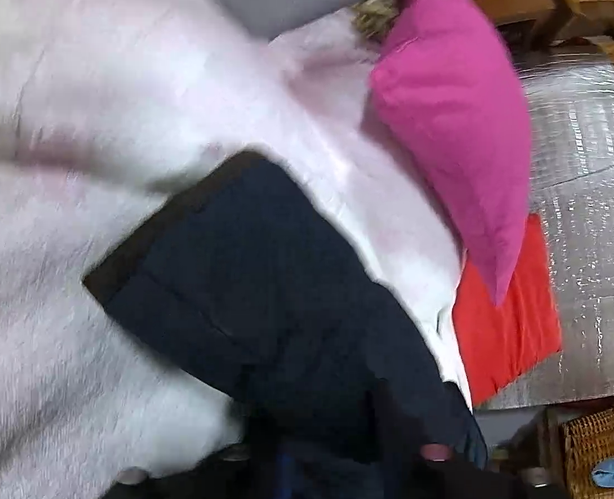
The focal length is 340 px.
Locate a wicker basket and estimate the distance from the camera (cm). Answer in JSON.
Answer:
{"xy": [597, 464], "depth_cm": 44.9}

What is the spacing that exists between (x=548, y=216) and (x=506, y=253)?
51.0cm

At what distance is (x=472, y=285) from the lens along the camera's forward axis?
0.650m

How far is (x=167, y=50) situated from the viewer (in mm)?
165

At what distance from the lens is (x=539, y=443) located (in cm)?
74.4

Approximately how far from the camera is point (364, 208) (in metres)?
0.378

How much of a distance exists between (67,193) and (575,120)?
94.1 centimetres

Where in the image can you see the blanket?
(24, 197)

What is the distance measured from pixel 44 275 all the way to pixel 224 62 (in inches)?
7.53

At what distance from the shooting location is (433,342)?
480mm

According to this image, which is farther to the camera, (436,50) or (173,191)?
(436,50)

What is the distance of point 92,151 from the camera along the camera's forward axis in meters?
0.111

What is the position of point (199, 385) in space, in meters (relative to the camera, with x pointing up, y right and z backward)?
(-0.054, -0.045, -0.127)

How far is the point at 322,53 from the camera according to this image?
345 mm

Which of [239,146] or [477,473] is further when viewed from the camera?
[239,146]

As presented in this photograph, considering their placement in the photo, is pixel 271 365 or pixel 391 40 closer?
pixel 271 365

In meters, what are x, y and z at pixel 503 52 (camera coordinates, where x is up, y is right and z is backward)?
(0.239, 0.216, -0.299)

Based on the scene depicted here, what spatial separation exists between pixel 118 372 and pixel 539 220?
0.906 meters

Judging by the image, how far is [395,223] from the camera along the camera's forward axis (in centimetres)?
39.1

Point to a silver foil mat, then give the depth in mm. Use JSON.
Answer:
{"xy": [586, 197], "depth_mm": 644}
